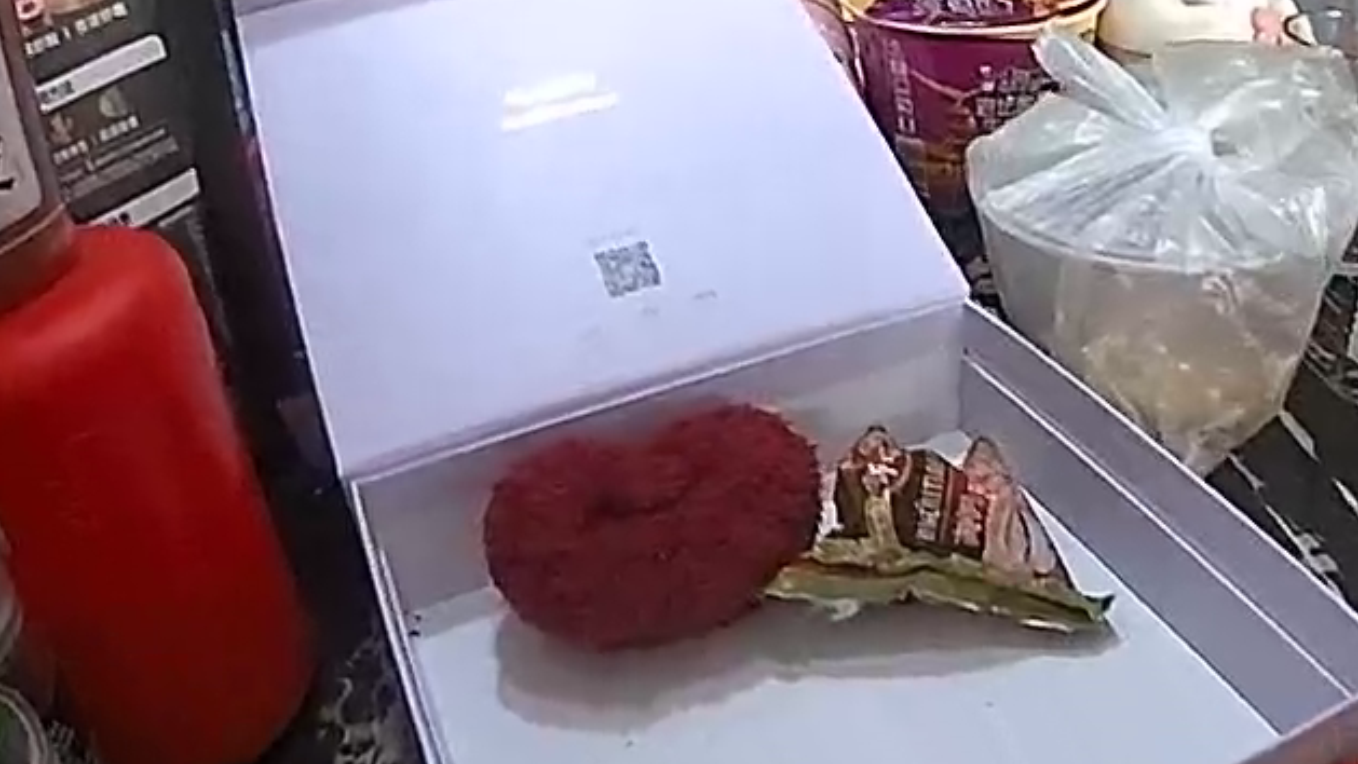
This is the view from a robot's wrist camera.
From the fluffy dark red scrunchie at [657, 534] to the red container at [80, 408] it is 165 millimeters.
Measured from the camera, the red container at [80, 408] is 290 millimeters away.
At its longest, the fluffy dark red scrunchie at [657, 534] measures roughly 100 millimeters.
